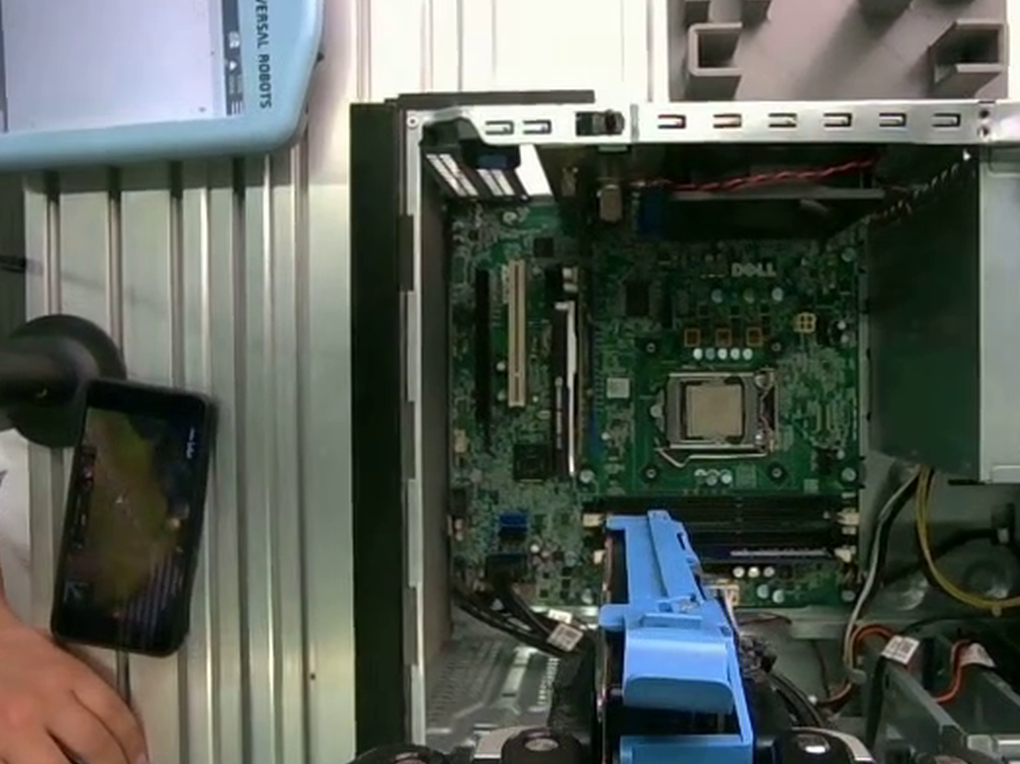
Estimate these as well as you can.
Measured across, the phone at (131, 538) comes to 3.3 inches.
The longest measurement of the phone at (131, 538) is around 6.5 inches.
